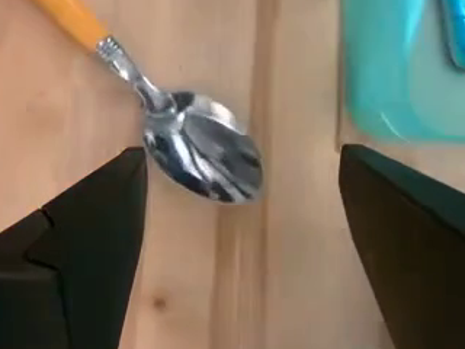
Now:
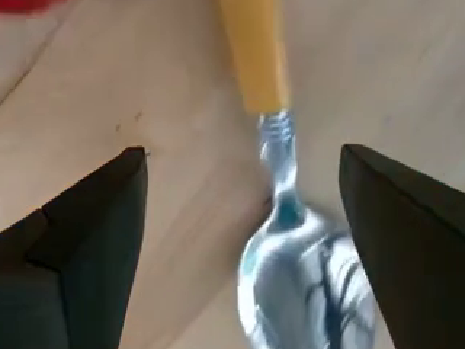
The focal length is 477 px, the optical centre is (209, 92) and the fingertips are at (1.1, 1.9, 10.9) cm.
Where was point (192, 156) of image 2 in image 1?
[83, 101]
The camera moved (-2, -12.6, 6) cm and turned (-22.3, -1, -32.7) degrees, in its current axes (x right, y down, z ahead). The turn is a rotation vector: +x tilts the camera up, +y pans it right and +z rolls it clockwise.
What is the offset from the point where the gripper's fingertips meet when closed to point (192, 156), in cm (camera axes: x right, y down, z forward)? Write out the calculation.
In image 1: (83, 101)
Lens distortion: small
With the camera's turn undone = (83, 101) rotated by (22.3, 1, 32.7) degrees = (151, -159)
Parallax in y = -159 - 156 = -315 px
Pixels from centre = -159 - 92 = -251 px
Depth = (focal length * move down - pixels from centre * move ahead) / parallax = (477 * (-12.6) - (-251) * 6) / (-315) = (-6010.2 - (-1506)) / (-315) = -4504.2 / (-315) = 14.3 cm
Right of the camera = (x - centre x) * depth / focal length = (192 - 209) * 14.3 / 477 = -0.5 cm
Down from the camera = (y - centre y) * depth / focal length = (156 - 92) * 14.3 / 477 = 1.9 cm
From the fingertips = (right, down, depth) - fingertips = (-0.5, 1.9, 14.3) - (1.1, 1.9, 10.9) = (-1.6, 0.0, 3.4) cm
Is that point where the fingertips would close? no
